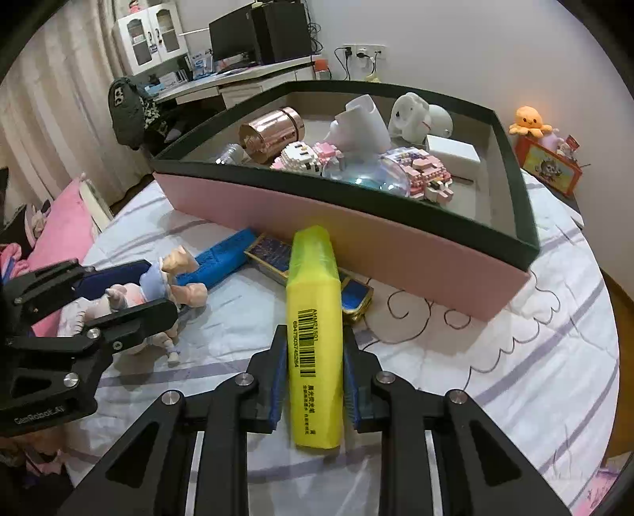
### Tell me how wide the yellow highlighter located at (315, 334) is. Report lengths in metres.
0.024 m

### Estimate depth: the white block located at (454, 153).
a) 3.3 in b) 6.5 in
b

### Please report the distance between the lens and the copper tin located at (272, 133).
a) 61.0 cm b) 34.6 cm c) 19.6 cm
c

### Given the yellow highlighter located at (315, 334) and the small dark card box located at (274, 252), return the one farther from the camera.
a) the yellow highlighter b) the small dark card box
b

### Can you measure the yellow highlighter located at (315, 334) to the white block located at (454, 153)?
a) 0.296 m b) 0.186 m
b

